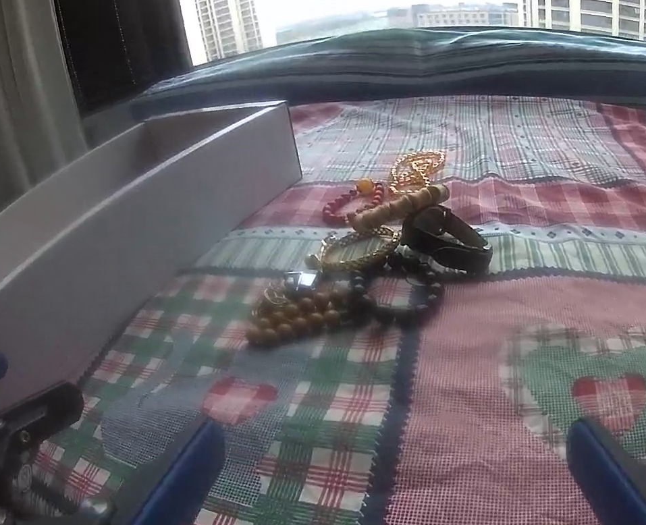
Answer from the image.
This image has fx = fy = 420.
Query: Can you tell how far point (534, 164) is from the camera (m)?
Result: That's 0.409 m.
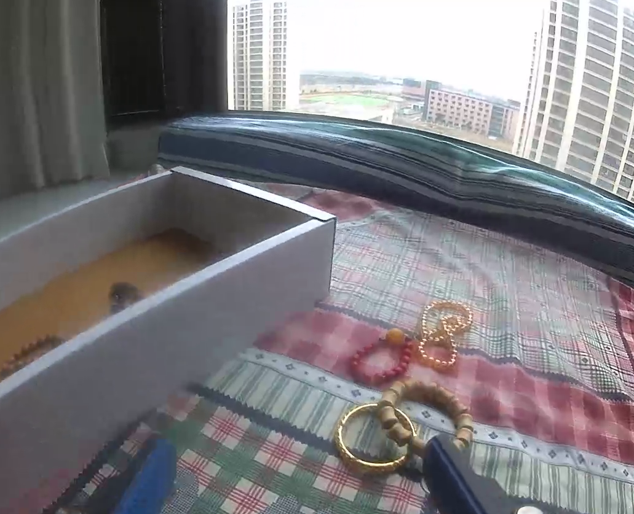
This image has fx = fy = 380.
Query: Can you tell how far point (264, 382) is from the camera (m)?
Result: That's 0.314 m.
